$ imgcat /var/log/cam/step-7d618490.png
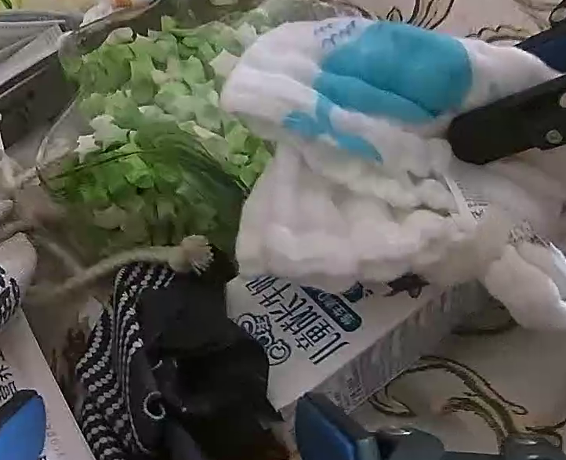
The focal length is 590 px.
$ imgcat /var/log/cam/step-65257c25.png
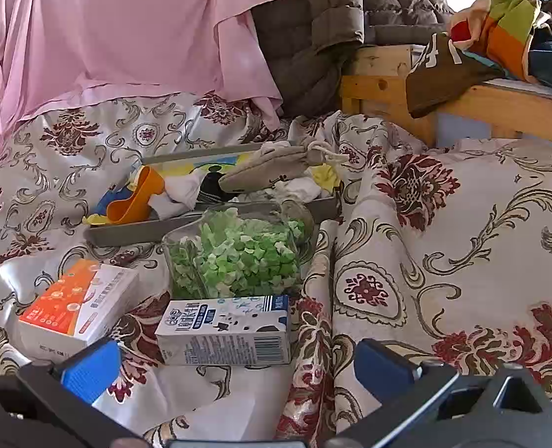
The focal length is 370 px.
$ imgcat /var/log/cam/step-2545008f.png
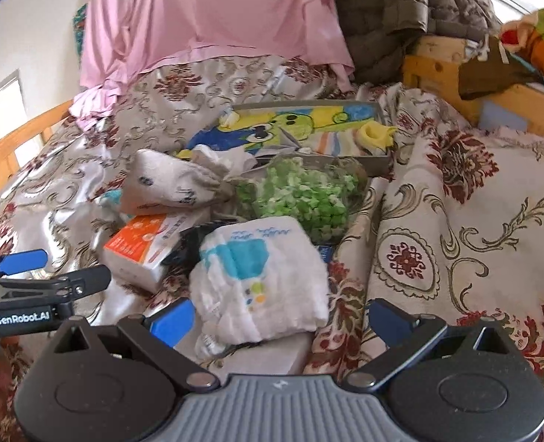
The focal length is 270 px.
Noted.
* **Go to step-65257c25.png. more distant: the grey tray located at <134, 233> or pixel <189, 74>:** pixel <189, 74>
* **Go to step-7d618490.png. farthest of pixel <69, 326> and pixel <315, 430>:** pixel <69, 326>
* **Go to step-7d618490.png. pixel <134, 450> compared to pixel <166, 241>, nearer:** pixel <134, 450>
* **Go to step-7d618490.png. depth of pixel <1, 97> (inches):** 10.3
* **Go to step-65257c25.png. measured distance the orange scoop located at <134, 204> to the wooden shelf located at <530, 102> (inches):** 22.6
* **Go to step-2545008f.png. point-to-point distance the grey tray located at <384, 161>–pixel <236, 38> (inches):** 34.9
